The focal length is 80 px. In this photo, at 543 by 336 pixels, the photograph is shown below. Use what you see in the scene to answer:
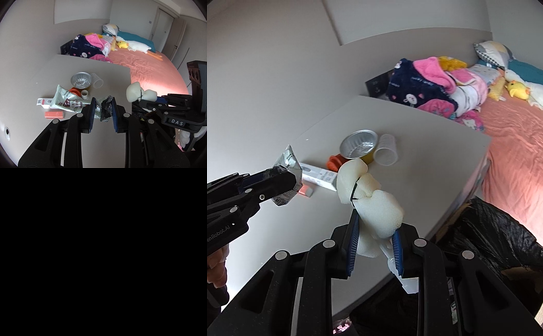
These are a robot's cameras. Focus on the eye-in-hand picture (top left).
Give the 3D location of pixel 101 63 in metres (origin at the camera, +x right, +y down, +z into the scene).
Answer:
(-0.014, -0.101, 0.432)

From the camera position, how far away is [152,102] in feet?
0.425

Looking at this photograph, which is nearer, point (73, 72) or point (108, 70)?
point (73, 72)

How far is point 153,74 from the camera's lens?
0.958 m

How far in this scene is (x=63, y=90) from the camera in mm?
143

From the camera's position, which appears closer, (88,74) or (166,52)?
(88,74)

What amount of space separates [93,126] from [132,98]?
148mm

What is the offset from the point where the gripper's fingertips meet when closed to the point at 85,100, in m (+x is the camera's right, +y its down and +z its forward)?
(-0.034, -0.002, 0.012)

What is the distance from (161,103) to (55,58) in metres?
0.554

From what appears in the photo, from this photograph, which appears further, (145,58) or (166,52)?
(166,52)

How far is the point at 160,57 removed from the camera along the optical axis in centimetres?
133.5

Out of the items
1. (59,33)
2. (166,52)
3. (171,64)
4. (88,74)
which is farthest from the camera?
(166,52)

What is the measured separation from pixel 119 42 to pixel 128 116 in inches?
59.90

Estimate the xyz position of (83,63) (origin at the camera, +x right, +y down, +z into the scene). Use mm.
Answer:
(-110, -102, 416)

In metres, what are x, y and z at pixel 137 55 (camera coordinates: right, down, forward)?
(0.590, -0.472, 1.261)

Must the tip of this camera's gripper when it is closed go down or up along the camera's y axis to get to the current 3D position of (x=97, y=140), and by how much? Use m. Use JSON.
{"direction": "down", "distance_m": 0.131}

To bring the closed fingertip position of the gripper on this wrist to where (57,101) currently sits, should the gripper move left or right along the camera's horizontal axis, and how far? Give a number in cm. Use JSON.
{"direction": "left", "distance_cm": 8.8}

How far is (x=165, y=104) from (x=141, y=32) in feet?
10.078

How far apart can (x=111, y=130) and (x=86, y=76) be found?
0.225 metres

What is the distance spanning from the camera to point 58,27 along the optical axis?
36.1 cm

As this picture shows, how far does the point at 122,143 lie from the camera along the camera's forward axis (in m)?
0.183

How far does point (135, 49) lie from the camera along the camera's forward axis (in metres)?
1.394

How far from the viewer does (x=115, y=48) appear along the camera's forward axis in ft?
4.255

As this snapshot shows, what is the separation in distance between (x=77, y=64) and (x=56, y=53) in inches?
8.51

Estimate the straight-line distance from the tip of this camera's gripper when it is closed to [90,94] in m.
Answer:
0.168

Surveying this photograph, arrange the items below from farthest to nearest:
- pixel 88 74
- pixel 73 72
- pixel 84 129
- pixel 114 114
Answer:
pixel 73 72 > pixel 88 74 > pixel 114 114 > pixel 84 129

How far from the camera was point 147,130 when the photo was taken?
0.058m
